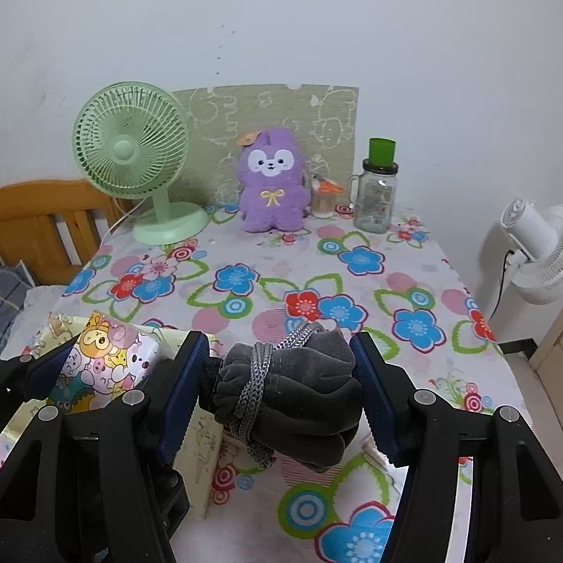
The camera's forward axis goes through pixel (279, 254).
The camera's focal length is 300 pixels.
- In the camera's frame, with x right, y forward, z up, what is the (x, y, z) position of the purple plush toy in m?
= (-0.007, 0.584, 0.122)
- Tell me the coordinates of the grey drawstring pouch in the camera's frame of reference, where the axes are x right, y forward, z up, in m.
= (0.009, 0.093, -0.051)
